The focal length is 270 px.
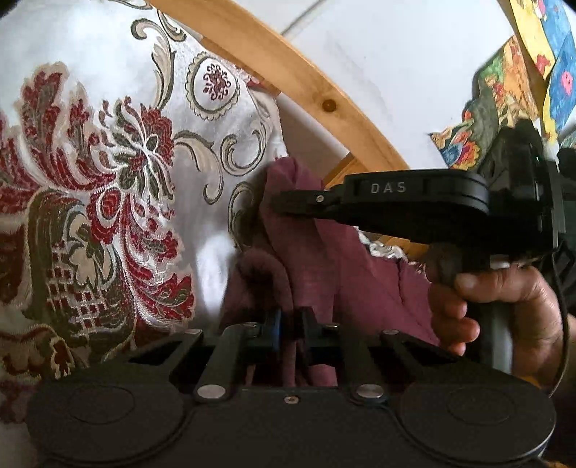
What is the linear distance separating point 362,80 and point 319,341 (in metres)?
0.41

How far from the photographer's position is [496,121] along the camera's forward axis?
0.44 m

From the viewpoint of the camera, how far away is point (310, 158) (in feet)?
1.25

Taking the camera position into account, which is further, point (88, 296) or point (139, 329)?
point (139, 329)

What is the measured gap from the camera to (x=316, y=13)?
11.26 inches

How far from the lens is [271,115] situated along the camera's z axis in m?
0.30

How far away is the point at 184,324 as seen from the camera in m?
0.14

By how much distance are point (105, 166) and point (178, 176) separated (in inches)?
2.53

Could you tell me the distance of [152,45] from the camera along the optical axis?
0.14 meters

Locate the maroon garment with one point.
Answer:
[325,259]

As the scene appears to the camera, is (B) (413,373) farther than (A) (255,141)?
No

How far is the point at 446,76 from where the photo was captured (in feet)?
1.26

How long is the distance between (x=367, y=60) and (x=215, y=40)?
23.9cm

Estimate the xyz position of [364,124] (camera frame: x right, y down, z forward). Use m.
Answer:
(0.105, -0.154, 0.348)

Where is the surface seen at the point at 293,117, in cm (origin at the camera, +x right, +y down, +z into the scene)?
(0.7, -15.2, 33.2)

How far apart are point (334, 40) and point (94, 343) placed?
42.7 cm

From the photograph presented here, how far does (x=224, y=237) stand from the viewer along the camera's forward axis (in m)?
0.21

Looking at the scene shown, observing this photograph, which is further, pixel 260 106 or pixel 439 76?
pixel 439 76
